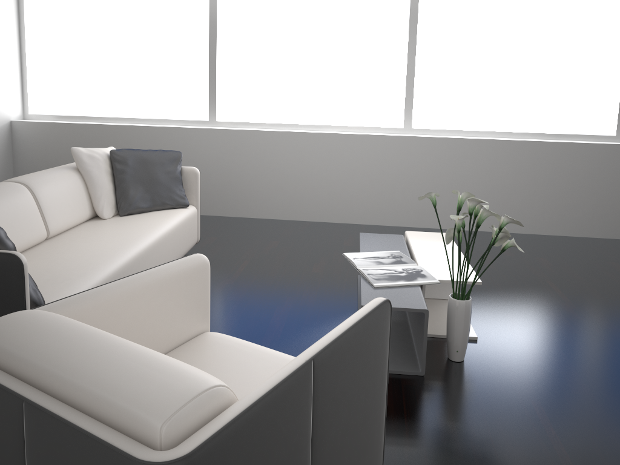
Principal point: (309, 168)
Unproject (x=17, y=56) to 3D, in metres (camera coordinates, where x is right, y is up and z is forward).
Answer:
(-3.02, 1.16, 5.49)

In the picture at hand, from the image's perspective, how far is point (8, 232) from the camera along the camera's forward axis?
2.71 meters

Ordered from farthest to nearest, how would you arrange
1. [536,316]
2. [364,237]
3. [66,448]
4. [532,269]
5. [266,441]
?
[532,269] → [364,237] → [536,316] → [266,441] → [66,448]

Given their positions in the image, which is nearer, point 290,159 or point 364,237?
point 364,237

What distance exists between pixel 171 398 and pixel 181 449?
99mm

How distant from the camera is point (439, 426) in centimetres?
204

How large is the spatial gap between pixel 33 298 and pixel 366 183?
3476mm

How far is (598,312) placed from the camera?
10.4 ft

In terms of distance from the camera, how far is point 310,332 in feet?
9.20

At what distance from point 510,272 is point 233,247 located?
2107mm

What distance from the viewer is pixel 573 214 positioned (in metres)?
4.89

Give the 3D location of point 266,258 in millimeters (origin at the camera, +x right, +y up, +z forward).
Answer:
(-325, -678, 4004)

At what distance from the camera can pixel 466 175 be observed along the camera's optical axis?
4962 millimetres

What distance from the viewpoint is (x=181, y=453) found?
0.87 m

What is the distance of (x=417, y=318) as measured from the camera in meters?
2.61

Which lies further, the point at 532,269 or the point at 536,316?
the point at 532,269

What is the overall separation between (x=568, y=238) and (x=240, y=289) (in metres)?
3.17

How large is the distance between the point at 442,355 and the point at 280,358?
1.17m

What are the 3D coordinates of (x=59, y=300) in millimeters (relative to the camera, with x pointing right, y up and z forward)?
(-693, -365, 1473)

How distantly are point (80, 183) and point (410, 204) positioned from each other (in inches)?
115

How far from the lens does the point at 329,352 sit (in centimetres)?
127

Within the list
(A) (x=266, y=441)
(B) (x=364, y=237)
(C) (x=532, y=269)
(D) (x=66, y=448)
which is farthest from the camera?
(C) (x=532, y=269)

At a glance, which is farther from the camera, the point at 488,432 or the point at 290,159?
the point at 290,159
